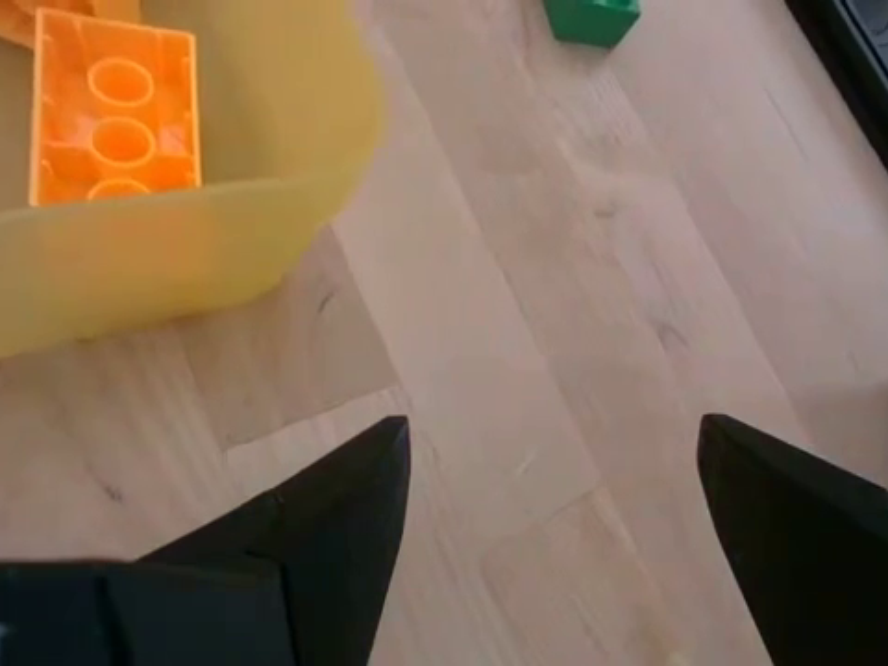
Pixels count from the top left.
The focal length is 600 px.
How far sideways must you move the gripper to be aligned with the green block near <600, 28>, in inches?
1.2 inches to the right, more or less.
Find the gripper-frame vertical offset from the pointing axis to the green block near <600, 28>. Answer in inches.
It's 3.4 inches up.
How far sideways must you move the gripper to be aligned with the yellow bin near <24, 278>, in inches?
3.3 inches to the left, more or less.
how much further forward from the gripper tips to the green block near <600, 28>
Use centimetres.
Estimated 16.8 centimetres.
